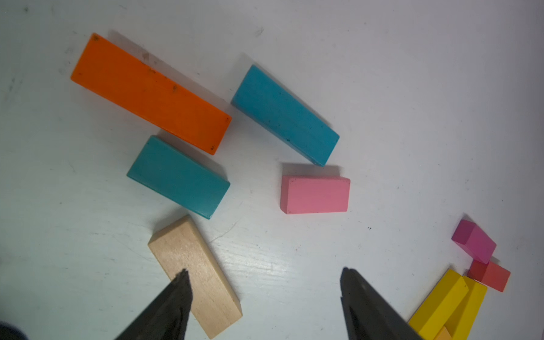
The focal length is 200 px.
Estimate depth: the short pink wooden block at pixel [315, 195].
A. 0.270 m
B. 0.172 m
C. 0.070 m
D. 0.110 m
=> B.
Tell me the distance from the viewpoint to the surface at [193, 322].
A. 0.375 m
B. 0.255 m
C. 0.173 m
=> C.
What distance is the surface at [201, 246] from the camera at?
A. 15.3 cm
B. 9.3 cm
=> A.
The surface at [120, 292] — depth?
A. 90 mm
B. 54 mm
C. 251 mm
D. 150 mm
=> D.
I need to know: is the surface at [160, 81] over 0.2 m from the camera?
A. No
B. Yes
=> A.
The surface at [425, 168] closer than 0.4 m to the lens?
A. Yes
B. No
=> A.
